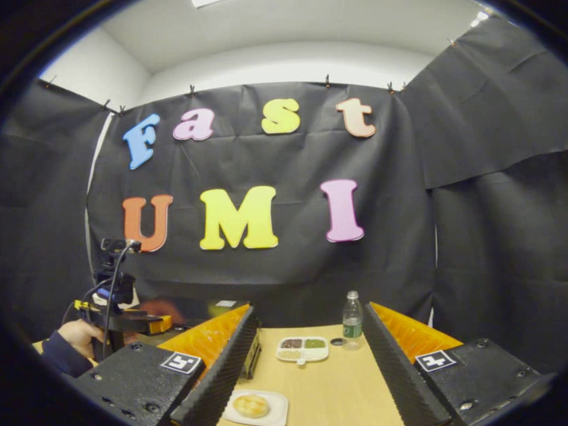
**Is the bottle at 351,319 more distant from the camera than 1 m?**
no

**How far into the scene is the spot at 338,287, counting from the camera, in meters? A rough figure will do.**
0.87 m

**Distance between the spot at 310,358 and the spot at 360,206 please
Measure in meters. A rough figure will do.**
0.72 m

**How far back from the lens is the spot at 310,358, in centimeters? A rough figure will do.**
49 cm

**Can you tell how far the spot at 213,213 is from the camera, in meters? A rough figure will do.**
0.96 m

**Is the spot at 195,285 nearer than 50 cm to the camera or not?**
no

